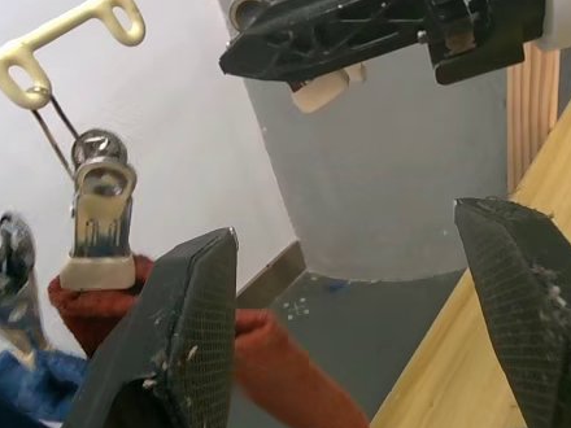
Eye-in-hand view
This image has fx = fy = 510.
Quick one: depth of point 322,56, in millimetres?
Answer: 162 millimetres.
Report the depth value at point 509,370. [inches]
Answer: 3.3 inches.
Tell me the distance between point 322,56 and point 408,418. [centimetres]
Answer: 24.4 centimetres.
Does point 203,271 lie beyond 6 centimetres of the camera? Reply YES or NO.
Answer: YES.
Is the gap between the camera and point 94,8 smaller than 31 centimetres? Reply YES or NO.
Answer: YES.
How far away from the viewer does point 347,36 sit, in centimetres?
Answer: 15.7 centimetres.
